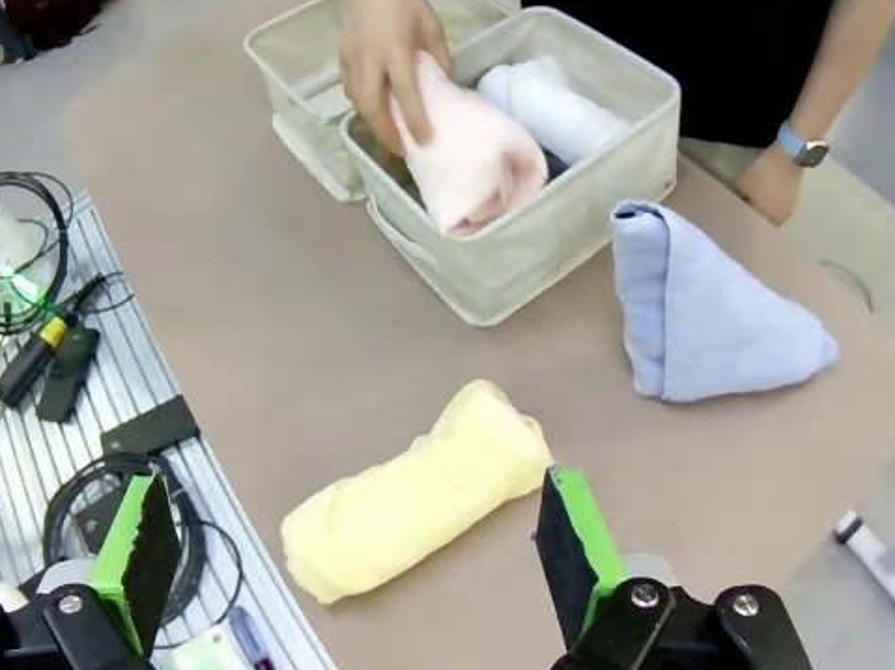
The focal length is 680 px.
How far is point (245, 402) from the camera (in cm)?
67.2
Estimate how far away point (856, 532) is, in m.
1.149
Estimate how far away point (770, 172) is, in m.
0.647
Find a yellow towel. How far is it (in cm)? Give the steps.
Pixel: (359, 532)
Endpoints: (297, 583), (528, 418)
Size in pixels = √((528 − 297)² + (583 − 418)²) = 284 px
True size ≈ 22.8 cm
Depth = focal length × true size / size in pixels = 680 × 22.8 / 284 = 54.6 cm
